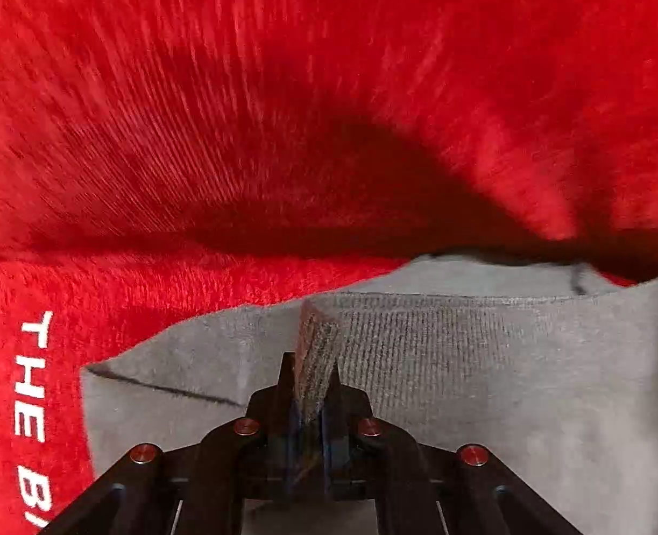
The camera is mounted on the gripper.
Quick one: depth of the grey garment seen at 496,382? In cm, please.
=> approximately 14.9 cm
Estimate the camera's range to point 365,314. In cm, please.
=> approximately 16.7 cm
Is point 172,357 more than 37 cm from where the picture was taken? Return a boolean.
=> false
hey which is further back, point 466,368 or point 513,291
=> point 513,291
What is the direct line distance between the grey garment seen at 496,382 and point 365,314? In cm, please.
=> approximately 7.9 cm
What's the length of the vector from point 502,369 to point 466,368? In cm, please.
=> approximately 2.3 cm
Which one is closer to the lens, point 266,466 or point 474,312, in this image?
=> point 266,466
Say how far point 172,357 is from point 513,291. In cm, please.
=> approximately 19.9 cm
